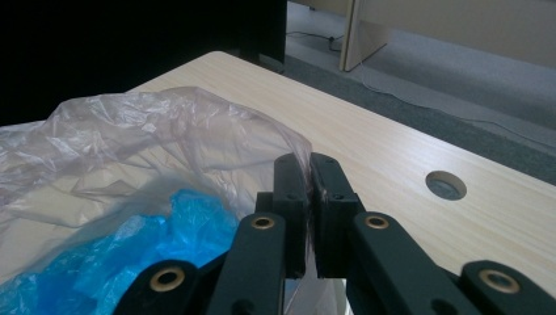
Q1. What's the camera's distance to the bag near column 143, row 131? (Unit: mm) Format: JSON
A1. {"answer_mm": 161}

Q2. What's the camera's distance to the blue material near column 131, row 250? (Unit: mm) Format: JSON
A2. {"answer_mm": 160}

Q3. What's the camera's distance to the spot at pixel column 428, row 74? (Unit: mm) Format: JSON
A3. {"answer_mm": 1779}

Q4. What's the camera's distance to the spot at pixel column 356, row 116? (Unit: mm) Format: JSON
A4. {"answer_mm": 476}

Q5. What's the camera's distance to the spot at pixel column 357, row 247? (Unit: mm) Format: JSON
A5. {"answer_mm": 65}

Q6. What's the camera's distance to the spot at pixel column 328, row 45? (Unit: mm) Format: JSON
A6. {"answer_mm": 2061}

